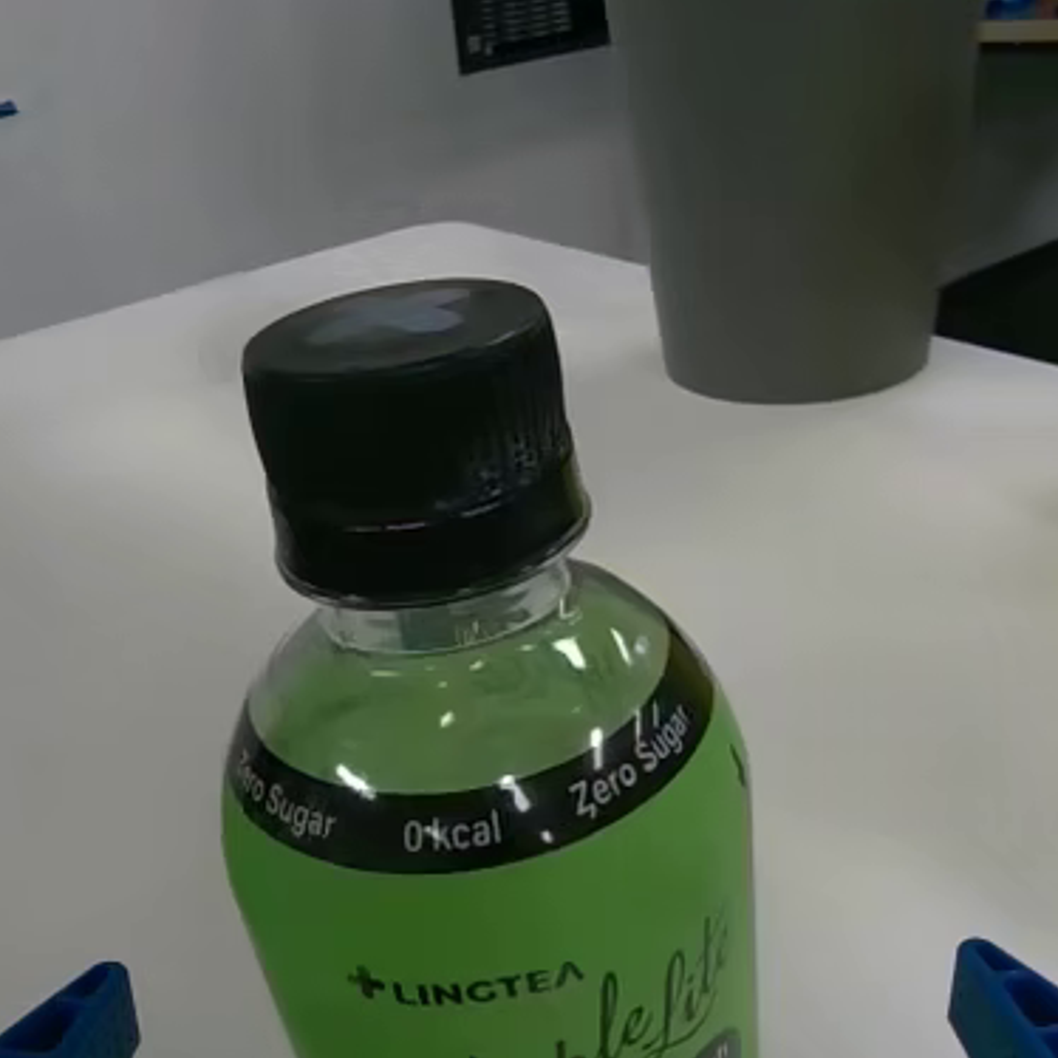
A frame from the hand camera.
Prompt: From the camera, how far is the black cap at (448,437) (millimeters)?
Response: 97

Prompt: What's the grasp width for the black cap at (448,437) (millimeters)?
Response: 28

